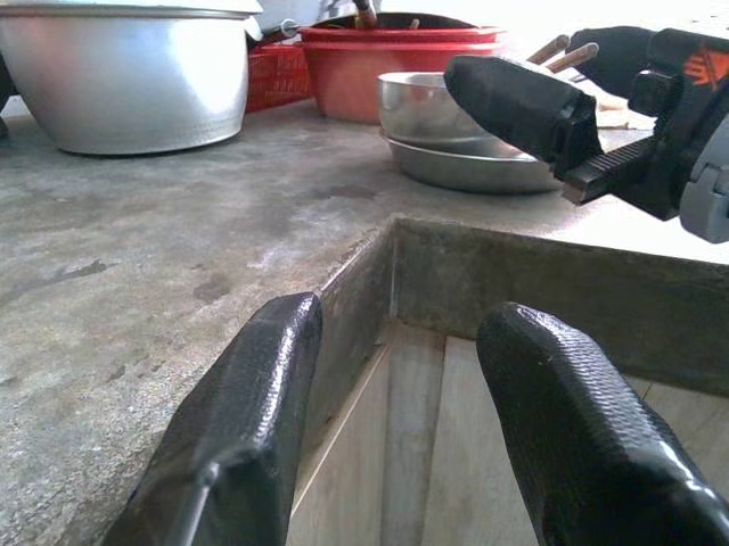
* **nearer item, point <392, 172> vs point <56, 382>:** point <56, 382>
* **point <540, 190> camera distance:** 12.7 inches
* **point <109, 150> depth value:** 15.7 inches
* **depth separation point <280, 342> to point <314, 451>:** 6.3 inches
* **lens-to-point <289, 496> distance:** 2.7 inches
